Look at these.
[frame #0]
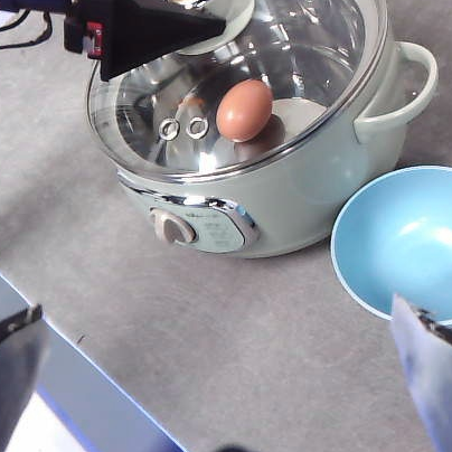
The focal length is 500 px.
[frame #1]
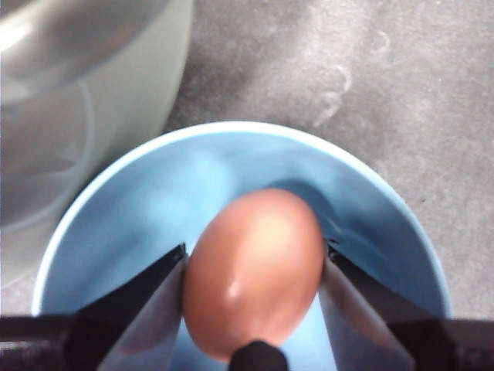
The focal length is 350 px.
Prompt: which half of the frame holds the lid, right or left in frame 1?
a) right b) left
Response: b) left

